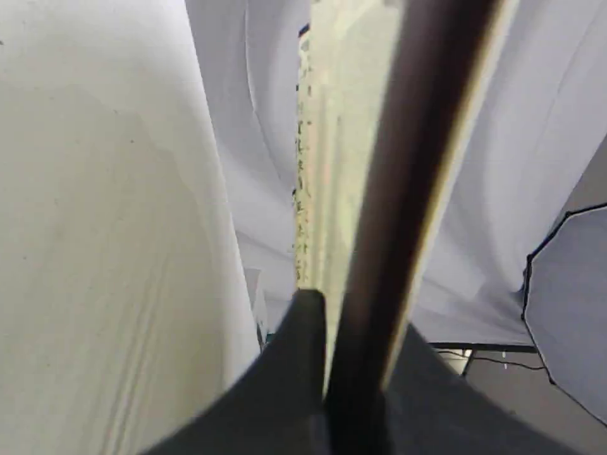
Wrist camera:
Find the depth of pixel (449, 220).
I'd say 1.94m.
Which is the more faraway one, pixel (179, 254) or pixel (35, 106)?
Pixel (179, 254), it's more distant.
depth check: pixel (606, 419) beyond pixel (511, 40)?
yes
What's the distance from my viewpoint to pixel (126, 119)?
Estimated at 0.25m.
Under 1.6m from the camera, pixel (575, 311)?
no
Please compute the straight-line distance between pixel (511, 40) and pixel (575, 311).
Around 1.18m.
